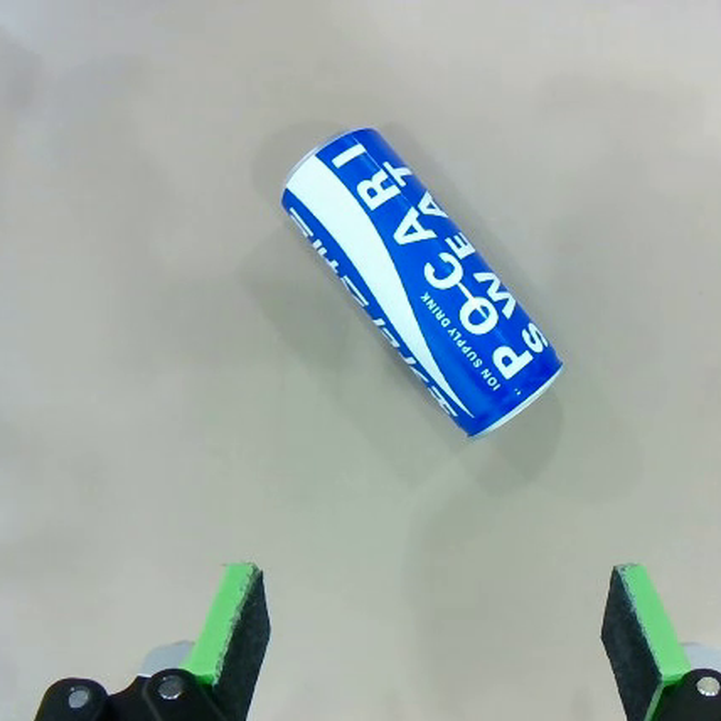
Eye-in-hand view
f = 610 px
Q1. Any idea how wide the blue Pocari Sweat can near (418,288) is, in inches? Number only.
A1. 2.0

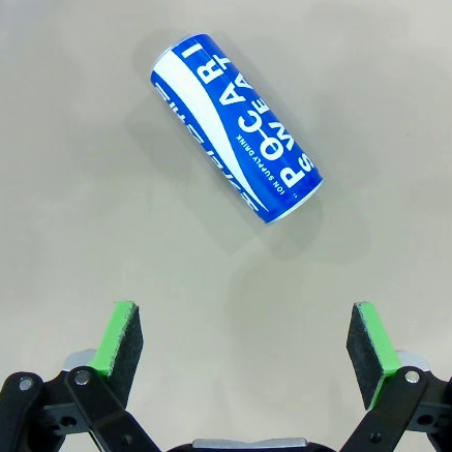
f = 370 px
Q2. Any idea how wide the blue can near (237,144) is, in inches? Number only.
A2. 2.0

